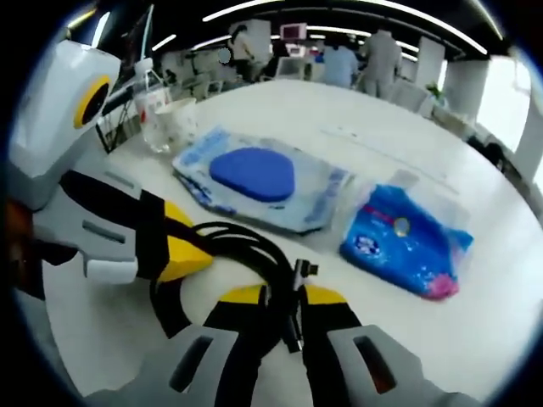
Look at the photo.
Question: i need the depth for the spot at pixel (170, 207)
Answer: 120mm.

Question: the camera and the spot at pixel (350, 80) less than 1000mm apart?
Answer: No.

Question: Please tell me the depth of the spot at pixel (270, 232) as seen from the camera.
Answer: 158mm.

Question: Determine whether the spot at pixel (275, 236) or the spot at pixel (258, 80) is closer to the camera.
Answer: The spot at pixel (275, 236).

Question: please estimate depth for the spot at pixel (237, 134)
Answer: 261mm.

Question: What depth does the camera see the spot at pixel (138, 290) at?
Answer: 110mm.

